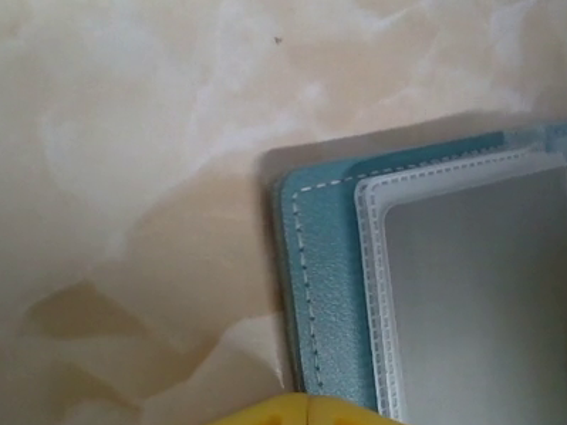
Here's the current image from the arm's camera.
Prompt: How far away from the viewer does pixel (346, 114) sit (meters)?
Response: 0.101 m from the camera.

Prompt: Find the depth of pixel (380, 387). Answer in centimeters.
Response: Its depth is about 9.7 cm.

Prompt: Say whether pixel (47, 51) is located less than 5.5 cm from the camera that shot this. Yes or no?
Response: no

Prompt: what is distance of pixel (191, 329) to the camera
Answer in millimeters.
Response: The depth is 84 mm.

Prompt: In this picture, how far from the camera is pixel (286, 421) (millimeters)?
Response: About 79 mm from the camera.

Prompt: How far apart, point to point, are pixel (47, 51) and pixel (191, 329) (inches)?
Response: roughly 1.7 in

